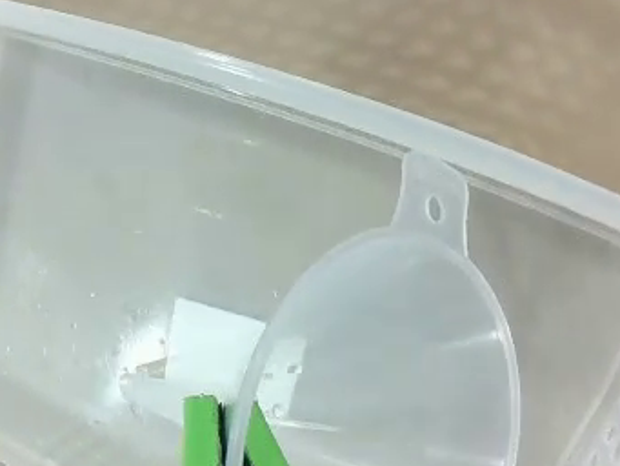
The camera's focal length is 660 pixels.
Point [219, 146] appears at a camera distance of 223 mm.
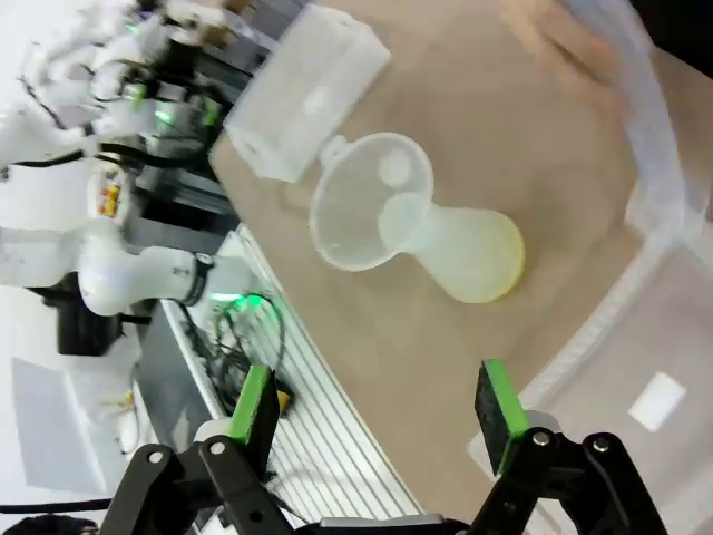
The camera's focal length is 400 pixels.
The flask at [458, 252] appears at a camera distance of 336 mm.
